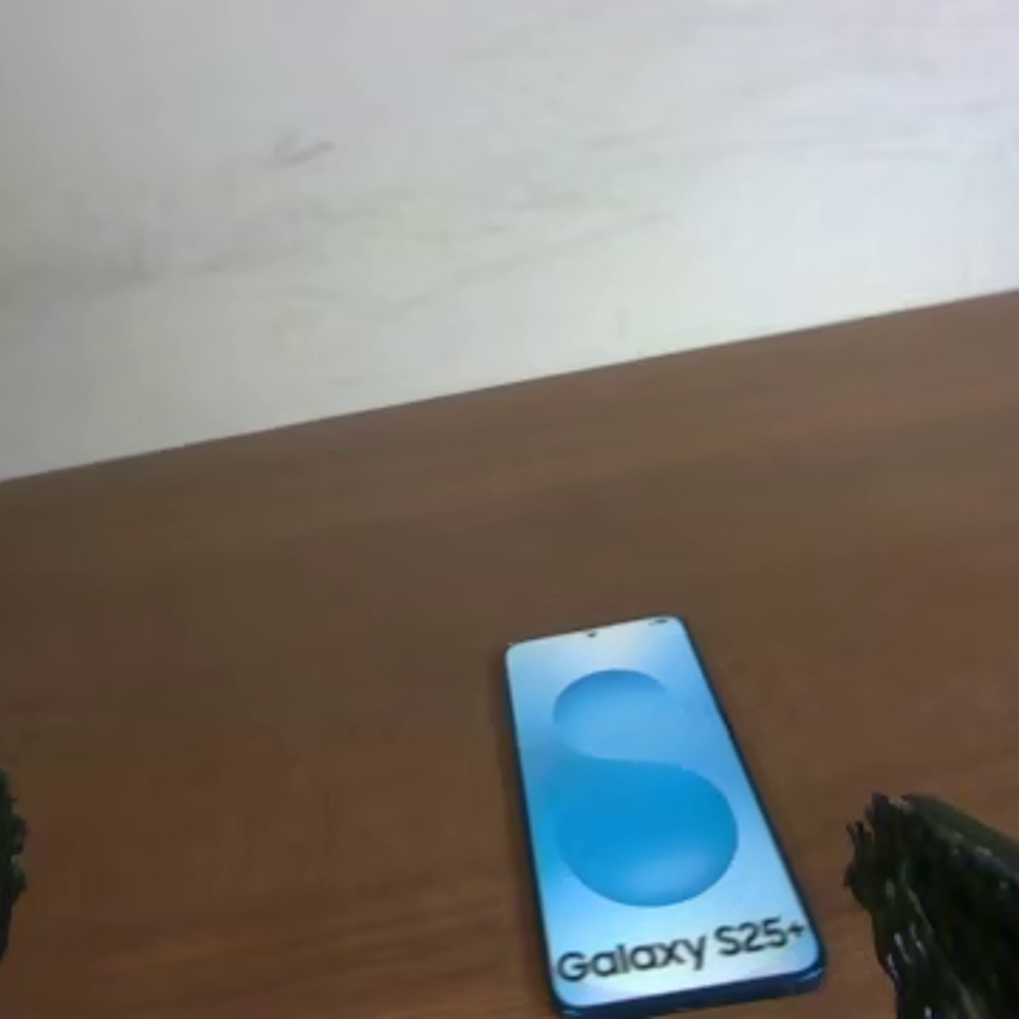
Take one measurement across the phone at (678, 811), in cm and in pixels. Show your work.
True size ≈ 7.5 cm
Edges: (527, 834), (760, 800)
Size in the image = √((760 - 527)² + (834 - 800)²) = 235 px
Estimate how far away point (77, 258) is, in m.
0.575
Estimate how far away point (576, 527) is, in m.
0.464
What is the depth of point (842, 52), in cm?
54.0
